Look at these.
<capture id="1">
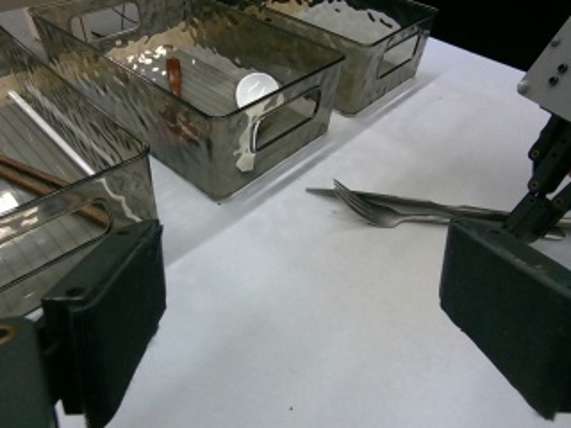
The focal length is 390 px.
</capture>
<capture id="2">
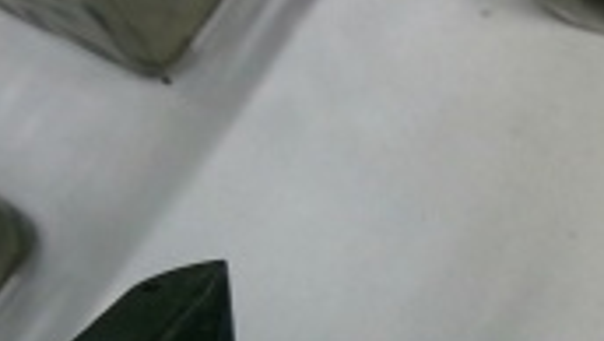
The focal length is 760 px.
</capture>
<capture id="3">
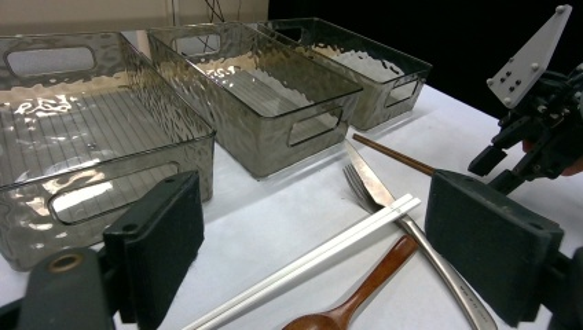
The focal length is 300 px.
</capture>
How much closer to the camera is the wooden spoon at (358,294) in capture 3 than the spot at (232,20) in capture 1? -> 17.2 cm
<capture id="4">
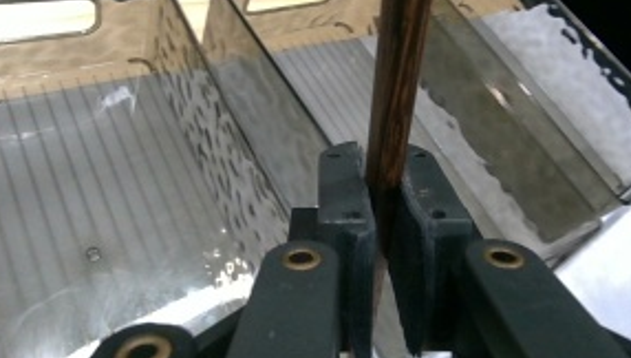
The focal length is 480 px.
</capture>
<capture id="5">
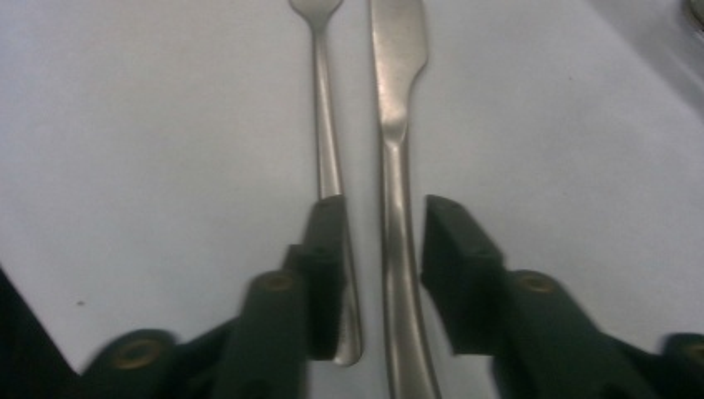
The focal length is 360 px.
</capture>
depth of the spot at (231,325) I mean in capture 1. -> ~23.0 cm
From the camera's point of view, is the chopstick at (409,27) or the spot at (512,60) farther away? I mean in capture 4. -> the spot at (512,60)
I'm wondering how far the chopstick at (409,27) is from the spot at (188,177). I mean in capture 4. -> ~25.0 cm
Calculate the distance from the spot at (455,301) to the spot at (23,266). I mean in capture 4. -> ~23.8 cm
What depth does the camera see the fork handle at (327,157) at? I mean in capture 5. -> ~13.6 cm
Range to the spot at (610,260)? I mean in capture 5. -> ~13.0 cm
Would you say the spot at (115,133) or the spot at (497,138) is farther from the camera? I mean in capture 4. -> the spot at (497,138)
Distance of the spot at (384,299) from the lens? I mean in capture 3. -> ~23.3 cm
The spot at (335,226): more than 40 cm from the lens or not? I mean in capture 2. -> no
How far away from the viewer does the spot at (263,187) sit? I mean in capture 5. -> ~13.7 cm
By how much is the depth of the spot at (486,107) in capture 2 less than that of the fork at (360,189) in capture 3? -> 12.0 cm
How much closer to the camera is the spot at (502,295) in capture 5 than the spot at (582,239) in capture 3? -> 25.3 cm
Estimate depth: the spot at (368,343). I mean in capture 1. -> ~23.2 cm
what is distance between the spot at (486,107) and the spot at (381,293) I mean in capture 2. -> ~5.8 cm
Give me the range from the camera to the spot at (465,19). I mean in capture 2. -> ~21.3 cm
